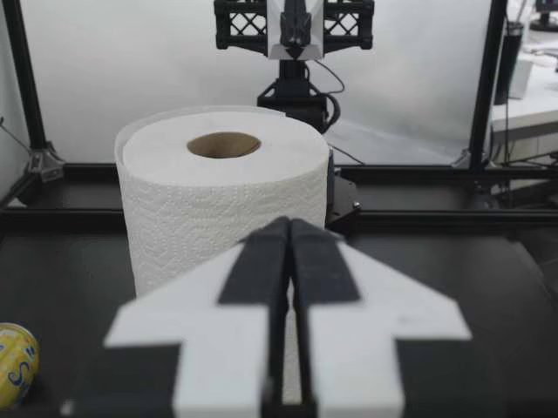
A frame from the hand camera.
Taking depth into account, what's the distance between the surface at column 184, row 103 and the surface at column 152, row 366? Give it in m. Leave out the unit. 0.787
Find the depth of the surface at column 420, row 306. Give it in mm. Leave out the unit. 71
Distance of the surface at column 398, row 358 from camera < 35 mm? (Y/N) N
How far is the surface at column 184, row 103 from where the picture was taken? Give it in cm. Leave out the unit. 81.5
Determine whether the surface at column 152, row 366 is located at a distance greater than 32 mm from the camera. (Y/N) Y
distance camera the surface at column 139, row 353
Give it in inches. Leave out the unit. 2.5
